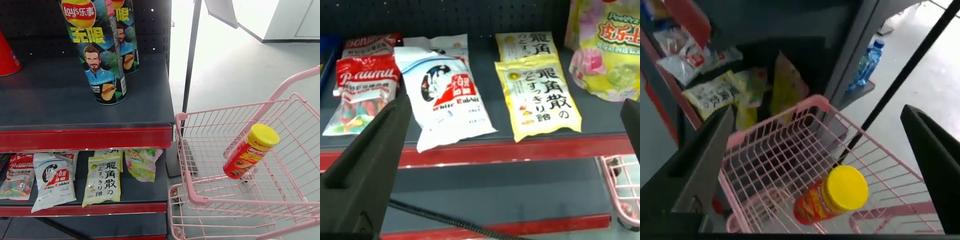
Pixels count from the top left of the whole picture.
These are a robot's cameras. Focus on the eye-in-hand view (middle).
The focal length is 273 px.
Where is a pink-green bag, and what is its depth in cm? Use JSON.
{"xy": [623, 32], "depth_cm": 43.8}
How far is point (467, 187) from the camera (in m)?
0.78
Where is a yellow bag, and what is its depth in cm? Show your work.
Pixel: (540, 85)
Endpoints: (507, 105), (567, 89)
Apparent span = √((567 - 507)² + (105 - 89)²) = 62 px
True span ≈ 11.8 cm
Distance from the camera = focal length · true span / apparent span = 273 · 11.8 / 62 = 52.0 cm
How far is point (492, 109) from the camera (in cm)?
50.0
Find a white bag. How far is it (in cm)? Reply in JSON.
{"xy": [443, 89], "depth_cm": 46.7}
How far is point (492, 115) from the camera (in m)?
0.49
